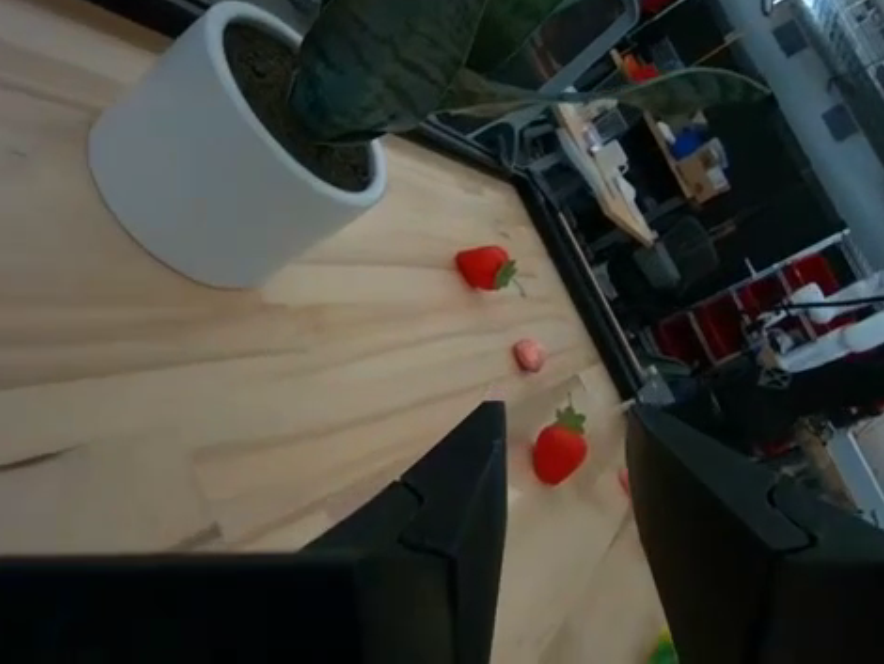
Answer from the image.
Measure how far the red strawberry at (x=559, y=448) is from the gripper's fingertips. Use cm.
35.0 cm
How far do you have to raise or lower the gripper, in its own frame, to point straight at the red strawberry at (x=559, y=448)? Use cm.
down by 18.1 cm
